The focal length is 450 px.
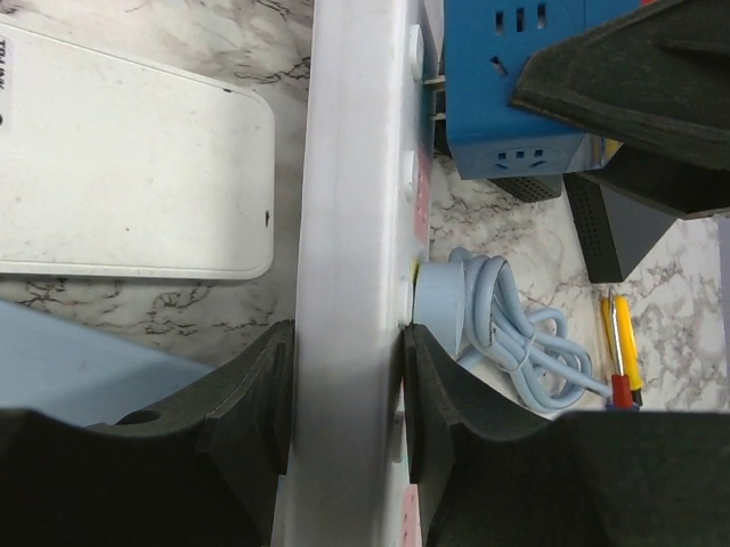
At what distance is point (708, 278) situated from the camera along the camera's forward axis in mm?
562

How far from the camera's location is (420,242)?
0.166 meters

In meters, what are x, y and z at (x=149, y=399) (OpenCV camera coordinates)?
(-0.065, 0.036, 0.131)

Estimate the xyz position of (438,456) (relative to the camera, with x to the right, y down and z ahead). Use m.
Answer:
(0.010, 0.027, 0.067)

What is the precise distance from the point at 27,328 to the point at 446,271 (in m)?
0.127

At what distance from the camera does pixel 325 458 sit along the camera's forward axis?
0.426ft

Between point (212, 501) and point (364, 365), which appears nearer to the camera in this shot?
point (212, 501)

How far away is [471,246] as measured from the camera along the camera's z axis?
27.0 centimetres

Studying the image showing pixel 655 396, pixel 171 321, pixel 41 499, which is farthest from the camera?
pixel 655 396

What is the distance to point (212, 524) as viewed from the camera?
0.227 feet

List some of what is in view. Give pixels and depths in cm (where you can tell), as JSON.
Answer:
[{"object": "white flat box", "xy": [127, 160], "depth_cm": 13.5}, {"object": "socket", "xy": [348, 228], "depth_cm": 12.9}, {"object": "coiled pale blue cable", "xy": [513, 343]}]

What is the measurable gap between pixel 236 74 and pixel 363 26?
75 millimetres

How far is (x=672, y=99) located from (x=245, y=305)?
157mm

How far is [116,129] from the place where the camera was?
0.439 feet

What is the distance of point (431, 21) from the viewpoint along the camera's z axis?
0.511 ft

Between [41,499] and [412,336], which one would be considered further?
[412,336]

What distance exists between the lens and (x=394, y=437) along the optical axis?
0.136 m

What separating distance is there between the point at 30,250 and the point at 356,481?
0.363 feet
